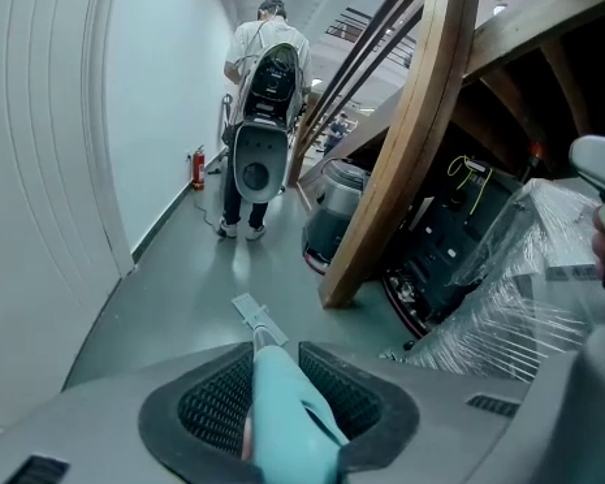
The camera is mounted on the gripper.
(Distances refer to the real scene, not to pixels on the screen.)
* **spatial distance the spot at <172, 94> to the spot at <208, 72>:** 3.7 ft.
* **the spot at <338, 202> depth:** 4.4 ft.
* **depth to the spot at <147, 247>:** 4.1 ft.
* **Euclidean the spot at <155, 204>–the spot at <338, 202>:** 4.8 ft.
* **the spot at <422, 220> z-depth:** 4.7 ft.
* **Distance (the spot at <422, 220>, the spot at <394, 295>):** 2.0 ft.
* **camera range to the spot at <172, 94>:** 3.9 ft.
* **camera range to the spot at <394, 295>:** 4.9 ft.
